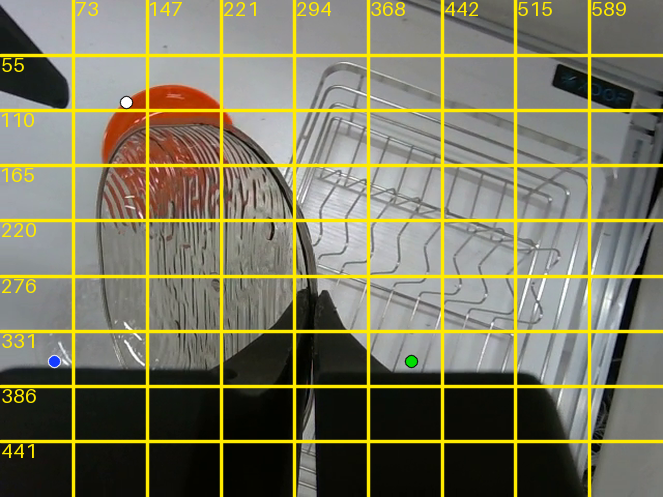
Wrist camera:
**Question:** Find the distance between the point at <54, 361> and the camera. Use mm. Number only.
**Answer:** 451

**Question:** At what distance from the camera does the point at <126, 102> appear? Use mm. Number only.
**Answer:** 458

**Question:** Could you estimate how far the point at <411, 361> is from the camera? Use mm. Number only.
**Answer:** 473

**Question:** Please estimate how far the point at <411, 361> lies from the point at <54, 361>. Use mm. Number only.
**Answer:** 406

